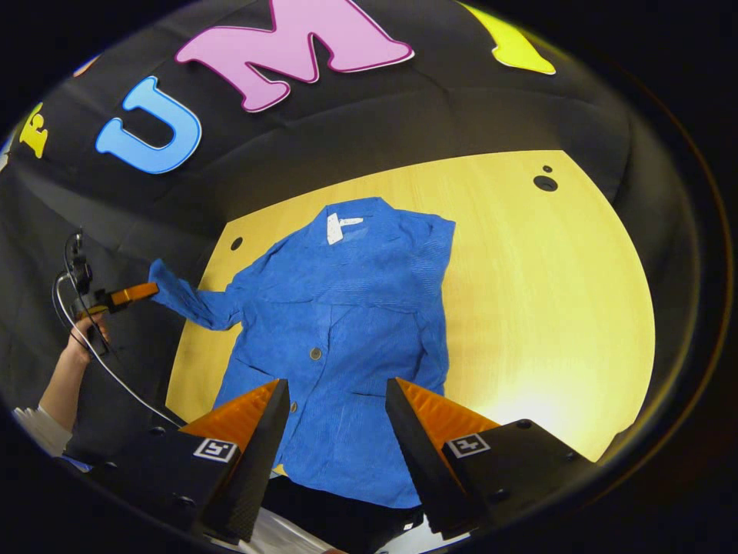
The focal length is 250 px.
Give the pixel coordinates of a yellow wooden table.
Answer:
[548,292]

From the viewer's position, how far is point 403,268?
0.396m

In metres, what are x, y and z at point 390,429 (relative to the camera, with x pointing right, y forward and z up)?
(0.039, 0.268, -0.226)

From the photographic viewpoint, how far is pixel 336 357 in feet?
1.202

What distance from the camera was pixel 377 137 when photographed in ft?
1.522

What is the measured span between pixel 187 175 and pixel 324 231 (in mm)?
440

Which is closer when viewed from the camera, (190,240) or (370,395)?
(370,395)

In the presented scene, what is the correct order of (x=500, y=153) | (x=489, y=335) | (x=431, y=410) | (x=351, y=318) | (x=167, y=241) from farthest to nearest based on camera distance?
1. (x=167, y=241)
2. (x=500, y=153)
3. (x=351, y=318)
4. (x=489, y=335)
5. (x=431, y=410)

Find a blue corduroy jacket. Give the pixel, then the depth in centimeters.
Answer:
[357,339], 37.1 centimeters

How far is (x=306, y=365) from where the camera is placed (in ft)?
1.238

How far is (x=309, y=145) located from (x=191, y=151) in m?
0.292

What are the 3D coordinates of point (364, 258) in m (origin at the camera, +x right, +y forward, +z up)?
(-0.007, 0.453, 0.039)

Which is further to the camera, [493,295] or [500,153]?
[500,153]

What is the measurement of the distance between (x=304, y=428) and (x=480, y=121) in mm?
727

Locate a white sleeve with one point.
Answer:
(41, 432)

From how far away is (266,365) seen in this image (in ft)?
1.334

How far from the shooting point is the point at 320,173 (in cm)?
58.6

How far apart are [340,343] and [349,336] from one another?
20 mm

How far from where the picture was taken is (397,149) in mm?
503

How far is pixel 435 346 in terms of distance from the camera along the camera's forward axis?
0.309 metres
